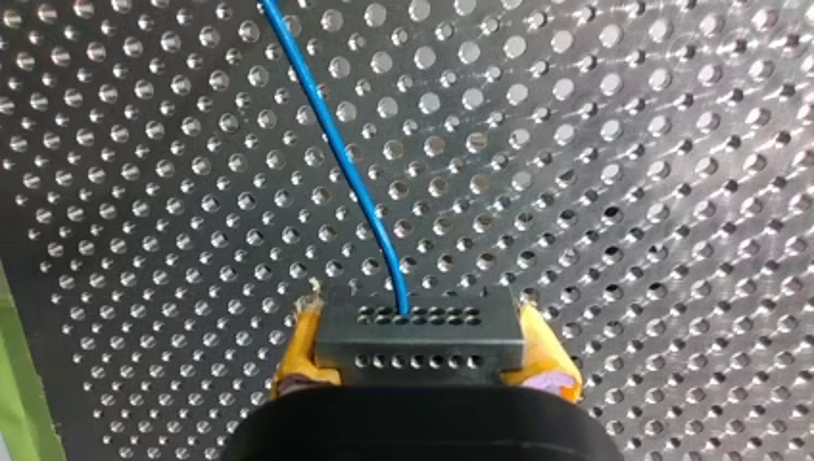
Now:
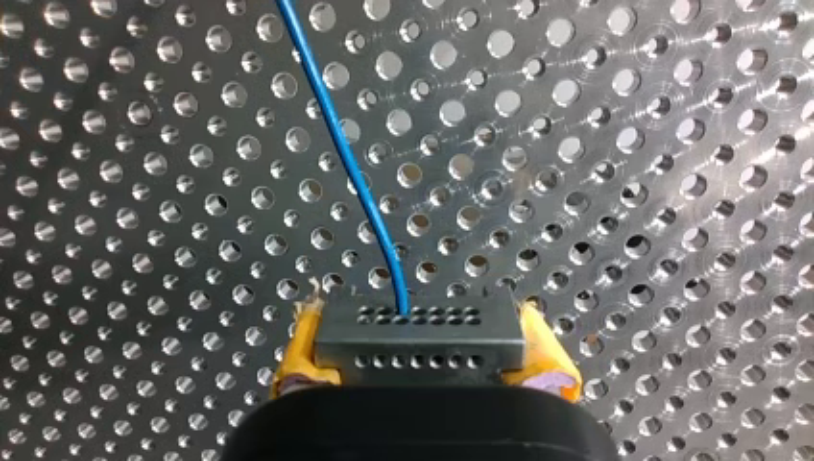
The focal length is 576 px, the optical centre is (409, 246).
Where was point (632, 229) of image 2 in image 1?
[610, 241]
